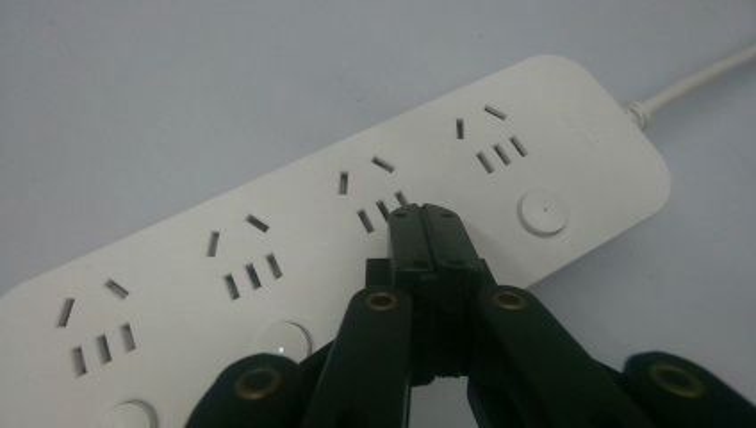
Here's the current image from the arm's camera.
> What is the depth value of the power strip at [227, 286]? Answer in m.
0.108 metres
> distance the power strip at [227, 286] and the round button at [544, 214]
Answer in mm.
93 millimetres
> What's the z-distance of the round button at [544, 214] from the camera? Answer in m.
0.114 metres
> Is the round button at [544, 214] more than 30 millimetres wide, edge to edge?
no
